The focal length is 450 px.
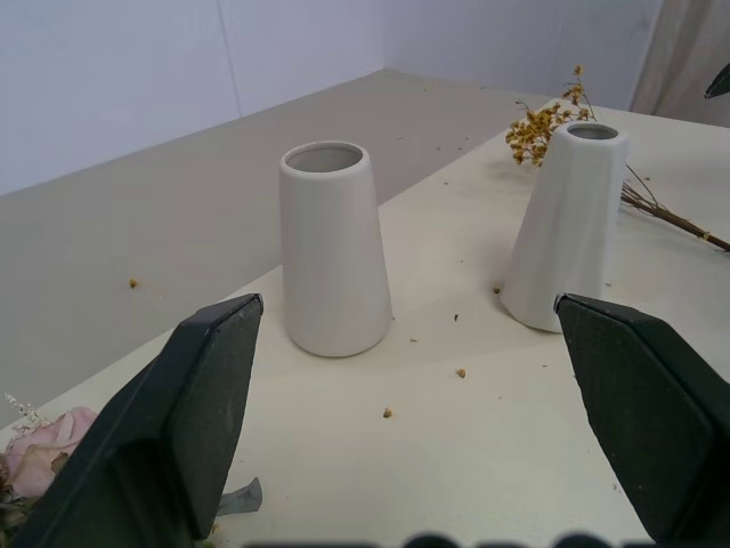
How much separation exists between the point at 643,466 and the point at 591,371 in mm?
20

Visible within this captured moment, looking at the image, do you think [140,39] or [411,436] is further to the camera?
[140,39]

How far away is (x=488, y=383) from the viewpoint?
30.0 cm

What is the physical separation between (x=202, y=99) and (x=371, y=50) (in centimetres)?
40.6

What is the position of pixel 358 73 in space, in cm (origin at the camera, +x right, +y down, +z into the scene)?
(-1.5, -42.5, 92.7)

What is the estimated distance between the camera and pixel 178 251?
1.444 feet

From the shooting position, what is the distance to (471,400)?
0.29 m

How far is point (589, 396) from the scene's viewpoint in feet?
0.30

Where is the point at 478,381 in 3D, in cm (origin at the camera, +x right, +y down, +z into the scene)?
(7.5, 7.0, 30.1)

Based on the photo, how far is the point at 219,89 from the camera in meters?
0.70

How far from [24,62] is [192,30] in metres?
0.22

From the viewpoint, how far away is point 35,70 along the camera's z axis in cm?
51.5

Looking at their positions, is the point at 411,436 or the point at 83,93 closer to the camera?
the point at 411,436

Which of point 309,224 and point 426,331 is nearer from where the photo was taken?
point 309,224

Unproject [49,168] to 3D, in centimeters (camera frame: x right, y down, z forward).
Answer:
(-40.6, -14.1, 56.6)

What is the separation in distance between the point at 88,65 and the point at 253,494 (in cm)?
57.3

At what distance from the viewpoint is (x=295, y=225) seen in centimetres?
27.0

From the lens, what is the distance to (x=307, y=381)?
0.31m

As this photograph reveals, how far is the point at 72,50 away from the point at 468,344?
57.8 centimetres

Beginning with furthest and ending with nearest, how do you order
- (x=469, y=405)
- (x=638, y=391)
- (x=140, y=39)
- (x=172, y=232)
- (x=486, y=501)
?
(x=140, y=39) > (x=172, y=232) > (x=469, y=405) > (x=486, y=501) > (x=638, y=391)

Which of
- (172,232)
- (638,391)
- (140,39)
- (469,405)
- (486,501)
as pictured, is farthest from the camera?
(140,39)

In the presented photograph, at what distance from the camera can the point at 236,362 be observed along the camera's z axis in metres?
0.09

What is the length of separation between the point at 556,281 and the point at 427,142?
39.2cm
